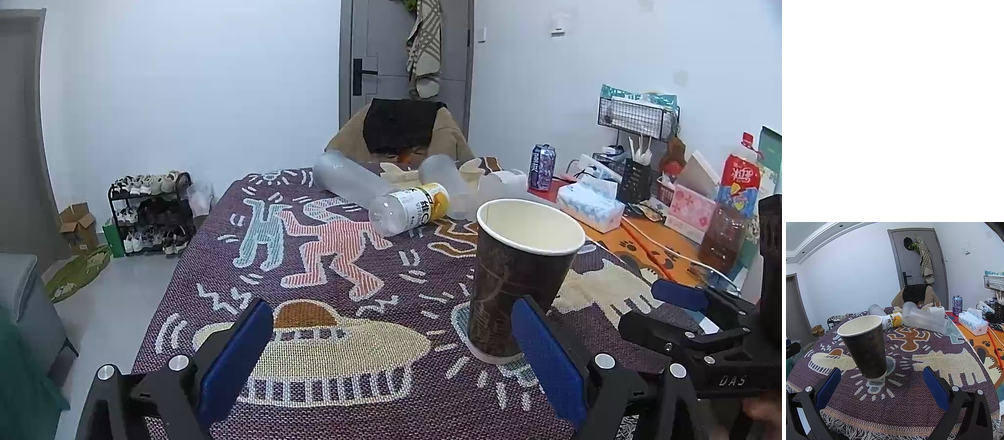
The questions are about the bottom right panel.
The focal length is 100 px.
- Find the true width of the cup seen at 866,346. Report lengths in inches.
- 2.7 inches
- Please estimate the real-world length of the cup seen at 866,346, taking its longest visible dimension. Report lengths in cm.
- 13.6 centimetres
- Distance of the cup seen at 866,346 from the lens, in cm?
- 17.0 centimetres
